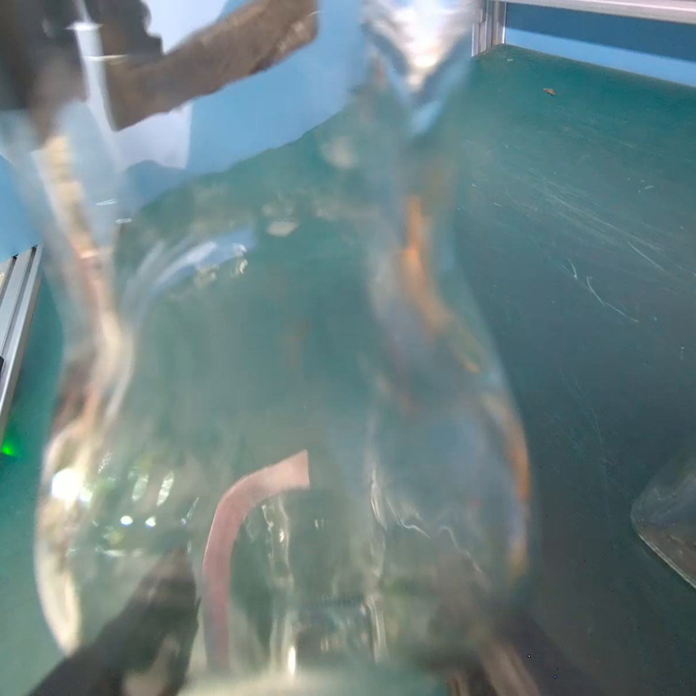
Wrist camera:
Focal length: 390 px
Q1. In order to align with the pink strip located at (229, 542), should the arm translate left or right?
Options: right | left
A1. left

Q2. how far do I still have to push forward to be even with the pink strip located at (229, 542)
Options: 15.3 in | 5.8 in | 3.6 in | 9.5 in
A2. 3.6 in

